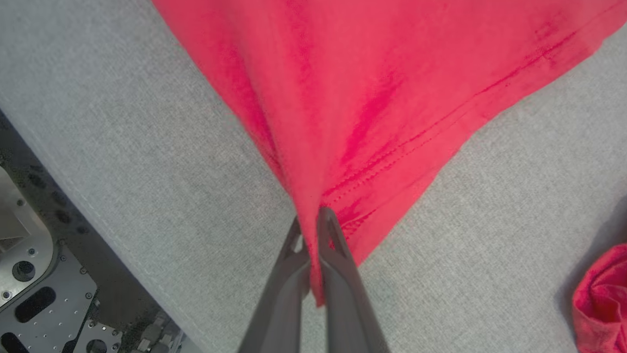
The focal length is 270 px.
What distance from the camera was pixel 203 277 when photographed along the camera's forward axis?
0.140 meters

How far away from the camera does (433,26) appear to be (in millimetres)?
147

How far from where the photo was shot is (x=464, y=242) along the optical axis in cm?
15.9

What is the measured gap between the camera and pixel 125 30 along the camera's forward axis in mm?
144

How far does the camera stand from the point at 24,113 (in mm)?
136

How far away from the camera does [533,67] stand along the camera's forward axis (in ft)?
0.512

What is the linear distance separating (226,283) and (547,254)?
0.657ft

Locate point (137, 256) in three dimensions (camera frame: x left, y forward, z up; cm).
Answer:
(9.4, 13.9, -4.3)

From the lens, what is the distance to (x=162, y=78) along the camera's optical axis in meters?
0.145

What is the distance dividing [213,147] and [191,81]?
0.123 ft

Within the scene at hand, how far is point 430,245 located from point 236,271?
11.2 cm

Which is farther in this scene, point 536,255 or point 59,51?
point 536,255

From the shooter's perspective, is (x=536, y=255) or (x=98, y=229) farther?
(x=536, y=255)

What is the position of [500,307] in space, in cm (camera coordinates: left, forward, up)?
(-11.6, 16.1, -8.1)

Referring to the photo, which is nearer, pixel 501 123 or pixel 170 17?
pixel 170 17

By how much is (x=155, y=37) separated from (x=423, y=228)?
18.3cm

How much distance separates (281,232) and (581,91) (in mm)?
223

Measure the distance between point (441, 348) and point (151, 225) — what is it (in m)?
0.180

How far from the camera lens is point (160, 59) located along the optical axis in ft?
0.475

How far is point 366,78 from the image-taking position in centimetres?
14.6

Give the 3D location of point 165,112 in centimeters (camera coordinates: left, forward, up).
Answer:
(8.0, 14.5, 3.4)
